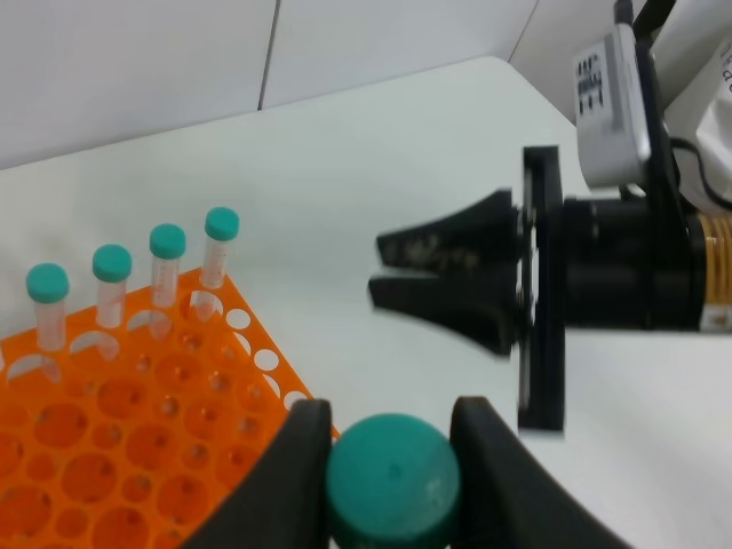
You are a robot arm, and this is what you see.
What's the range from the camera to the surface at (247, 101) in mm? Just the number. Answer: 621
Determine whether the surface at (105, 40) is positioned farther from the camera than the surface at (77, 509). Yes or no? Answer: yes
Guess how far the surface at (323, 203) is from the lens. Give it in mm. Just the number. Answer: 602
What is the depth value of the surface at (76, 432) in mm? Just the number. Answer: 396
